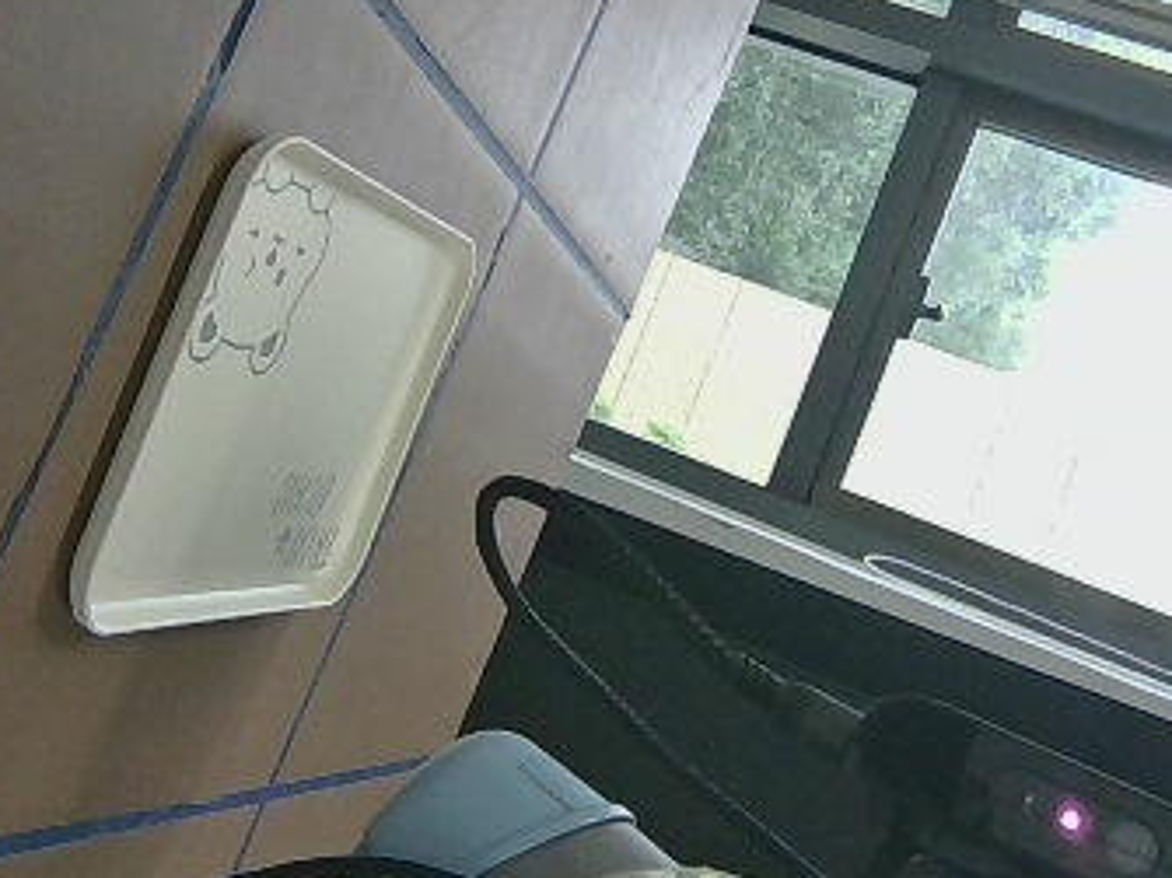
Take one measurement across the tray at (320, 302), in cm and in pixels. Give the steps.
True span: about 22.4 cm
Opposite edges: (194, 619), (370, 180)
Span in pixels = sqrt((370 - 194)^2 + (619 - 180)^2) = 473 px
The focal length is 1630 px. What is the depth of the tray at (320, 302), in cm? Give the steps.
Distance from the camera = focal length * true span / span in pixels = 1630 * 22.4 / 473 = 77.2 cm
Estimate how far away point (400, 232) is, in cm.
84.6
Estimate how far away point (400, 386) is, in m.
0.926
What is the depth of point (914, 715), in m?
0.390
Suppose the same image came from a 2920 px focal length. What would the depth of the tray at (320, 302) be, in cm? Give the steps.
Distance from the camera = focal length * true span / span in pixels = 2920 * 22.4 / 473 = 138.3 cm
